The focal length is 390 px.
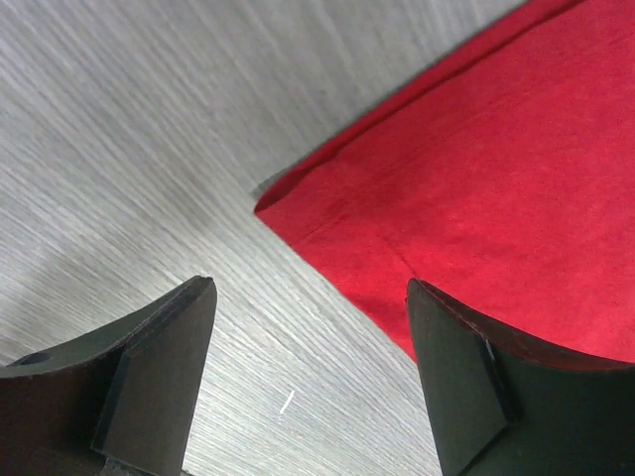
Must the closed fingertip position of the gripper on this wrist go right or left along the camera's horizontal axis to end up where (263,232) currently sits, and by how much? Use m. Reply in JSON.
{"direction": "left", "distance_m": 0.021}

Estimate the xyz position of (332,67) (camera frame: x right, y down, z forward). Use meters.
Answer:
(0.005, -0.060, 0.136)

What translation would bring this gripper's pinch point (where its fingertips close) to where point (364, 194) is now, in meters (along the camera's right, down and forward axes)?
(0.023, -0.037, 0.017)

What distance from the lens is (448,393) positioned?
0.104 m

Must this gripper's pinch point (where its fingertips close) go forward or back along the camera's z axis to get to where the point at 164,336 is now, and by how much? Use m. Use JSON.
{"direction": "back", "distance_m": 0.050}

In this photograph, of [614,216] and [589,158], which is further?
[614,216]

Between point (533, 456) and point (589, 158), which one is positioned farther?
point (589, 158)

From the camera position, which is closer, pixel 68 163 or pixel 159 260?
pixel 68 163

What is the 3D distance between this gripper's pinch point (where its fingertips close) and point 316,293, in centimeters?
4.5

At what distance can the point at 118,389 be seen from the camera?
0.250 ft

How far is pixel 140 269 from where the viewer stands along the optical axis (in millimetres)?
173

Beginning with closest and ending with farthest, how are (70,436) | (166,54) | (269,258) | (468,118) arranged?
(70,436) → (166,54) → (468,118) → (269,258)

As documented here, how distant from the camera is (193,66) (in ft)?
0.427

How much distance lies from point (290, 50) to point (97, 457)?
12.5cm

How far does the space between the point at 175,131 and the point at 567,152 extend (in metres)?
0.161

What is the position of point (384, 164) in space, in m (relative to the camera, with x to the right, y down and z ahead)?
(0.027, -0.031, 0.159)

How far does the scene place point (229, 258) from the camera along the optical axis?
0.176 m

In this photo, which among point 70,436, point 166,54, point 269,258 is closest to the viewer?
point 70,436

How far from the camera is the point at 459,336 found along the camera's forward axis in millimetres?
96

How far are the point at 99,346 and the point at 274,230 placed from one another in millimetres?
96

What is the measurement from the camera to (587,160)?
0.557 feet

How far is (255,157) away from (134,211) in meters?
0.055

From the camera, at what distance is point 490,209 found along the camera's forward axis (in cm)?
17.8

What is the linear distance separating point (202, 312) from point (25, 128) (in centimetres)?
8.9

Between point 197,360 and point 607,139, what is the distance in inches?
7.38

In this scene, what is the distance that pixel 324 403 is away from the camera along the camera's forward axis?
24.7cm

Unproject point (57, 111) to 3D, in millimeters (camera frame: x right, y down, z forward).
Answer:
(-90, -44, 132)
